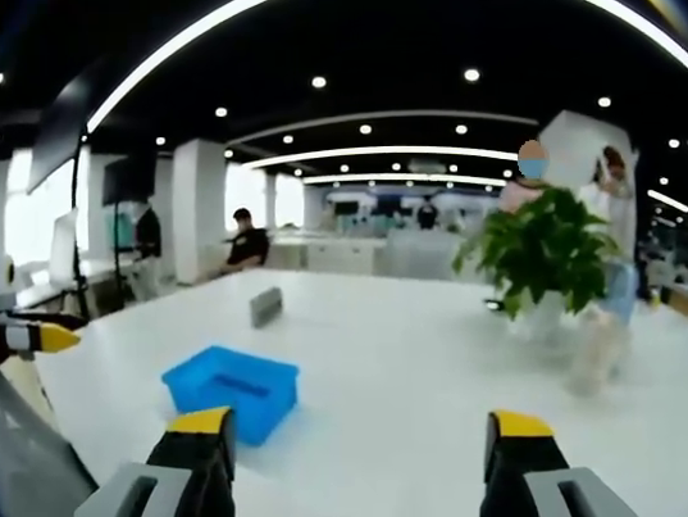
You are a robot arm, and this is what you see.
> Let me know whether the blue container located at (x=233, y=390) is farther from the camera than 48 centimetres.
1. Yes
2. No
2.
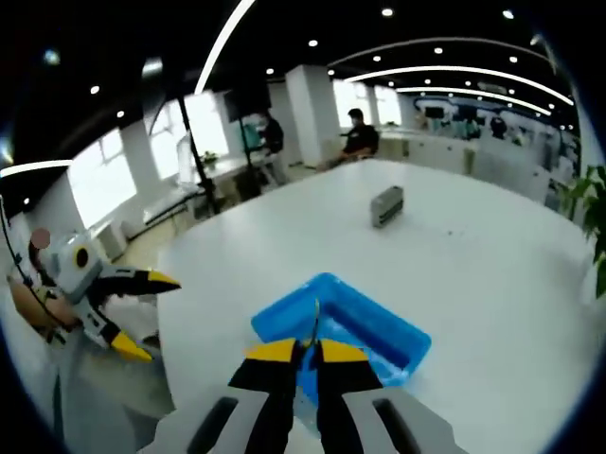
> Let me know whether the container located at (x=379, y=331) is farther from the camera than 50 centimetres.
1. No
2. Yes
1.
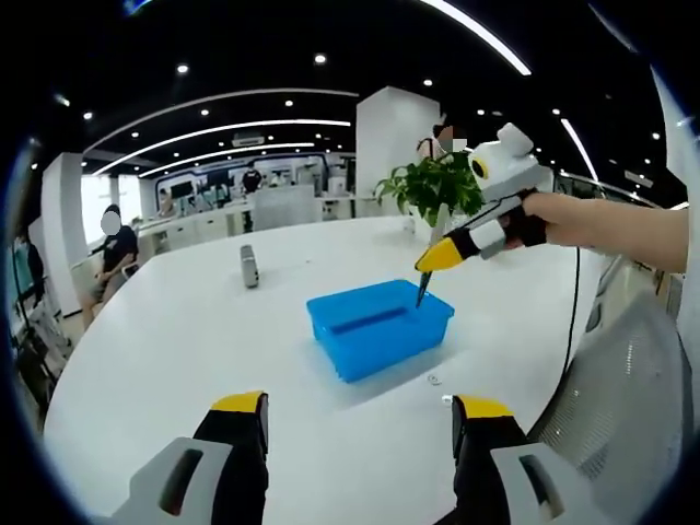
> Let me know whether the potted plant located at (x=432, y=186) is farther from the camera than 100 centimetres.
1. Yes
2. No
2.
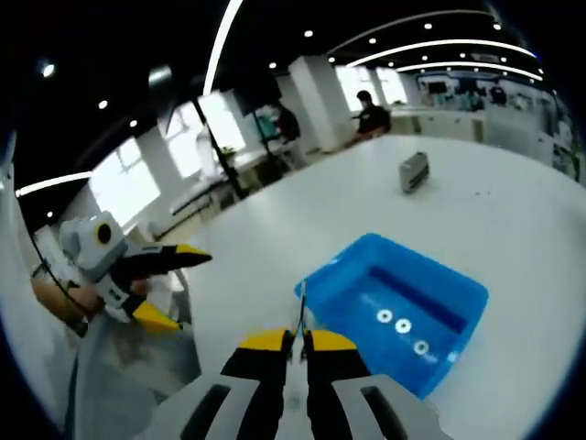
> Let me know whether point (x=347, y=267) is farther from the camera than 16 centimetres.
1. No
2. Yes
2.
